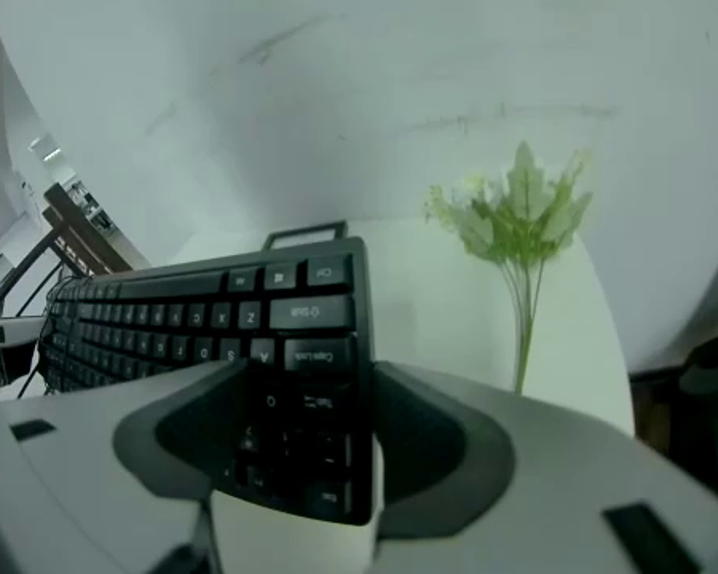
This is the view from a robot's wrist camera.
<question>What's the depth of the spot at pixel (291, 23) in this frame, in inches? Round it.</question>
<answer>7 in.</answer>
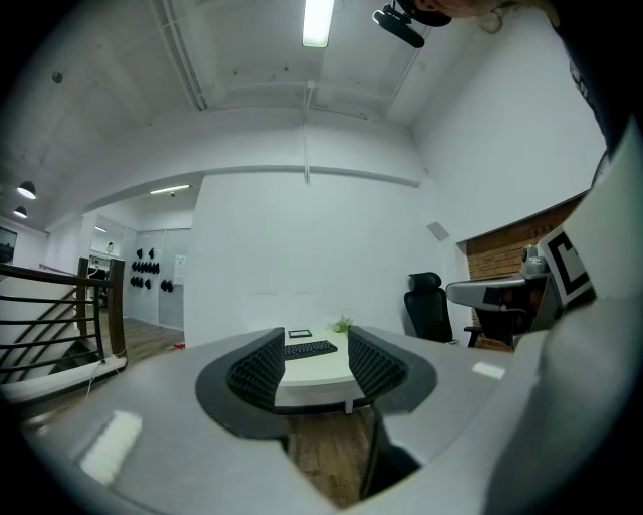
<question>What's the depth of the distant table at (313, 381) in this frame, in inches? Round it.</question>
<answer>17 in.</answer>
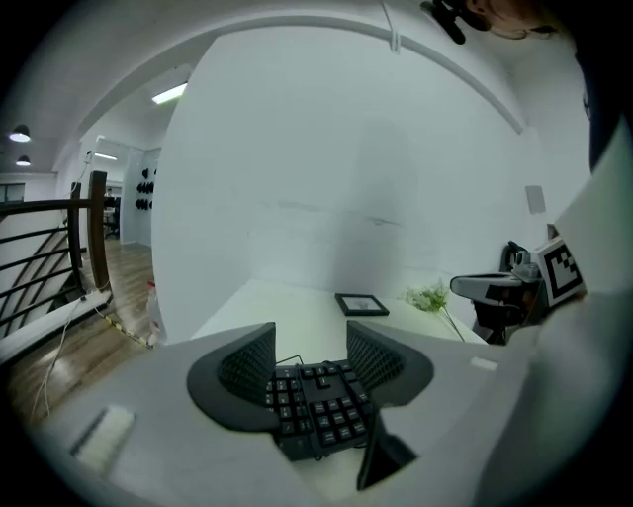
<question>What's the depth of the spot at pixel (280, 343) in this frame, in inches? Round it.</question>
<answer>11 in.</answer>
